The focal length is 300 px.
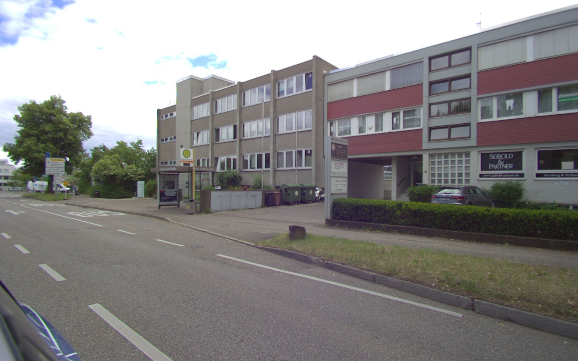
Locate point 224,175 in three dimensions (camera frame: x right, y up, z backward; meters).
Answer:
(-6.11, 0.40, -30.64)

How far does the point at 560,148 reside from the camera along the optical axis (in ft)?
59.8

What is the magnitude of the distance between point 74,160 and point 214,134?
26.9 meters

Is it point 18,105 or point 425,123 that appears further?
point 18,105

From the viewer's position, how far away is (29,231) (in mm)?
9511

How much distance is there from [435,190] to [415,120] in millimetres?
7798

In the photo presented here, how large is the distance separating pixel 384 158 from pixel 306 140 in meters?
8.40

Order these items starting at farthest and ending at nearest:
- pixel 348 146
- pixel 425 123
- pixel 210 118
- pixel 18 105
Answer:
pixel 18 105 > pixel 210 118 > pixel 425 123 > pixel 348 146

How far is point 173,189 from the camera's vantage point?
762 inches

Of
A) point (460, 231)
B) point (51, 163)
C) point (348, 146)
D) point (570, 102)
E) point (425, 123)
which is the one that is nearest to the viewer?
point (460, 231)

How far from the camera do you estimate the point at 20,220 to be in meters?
12.6

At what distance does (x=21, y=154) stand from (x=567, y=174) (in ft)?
196

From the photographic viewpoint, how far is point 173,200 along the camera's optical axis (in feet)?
63.6

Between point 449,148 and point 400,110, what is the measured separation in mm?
4172

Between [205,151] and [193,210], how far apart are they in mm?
21016

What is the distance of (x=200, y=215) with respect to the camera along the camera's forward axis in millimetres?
14199

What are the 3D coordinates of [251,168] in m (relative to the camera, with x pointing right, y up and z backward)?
(-3.28, 1.13, -30.25)

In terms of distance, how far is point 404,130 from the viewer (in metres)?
21.0

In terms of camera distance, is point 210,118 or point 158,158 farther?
point 158,158

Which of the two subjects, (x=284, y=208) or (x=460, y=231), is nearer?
(x=460, y=231)

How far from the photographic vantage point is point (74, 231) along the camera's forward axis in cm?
940

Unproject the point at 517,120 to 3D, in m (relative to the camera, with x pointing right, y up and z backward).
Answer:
(13.08, 3.23, -16.83)

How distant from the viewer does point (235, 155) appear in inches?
1455
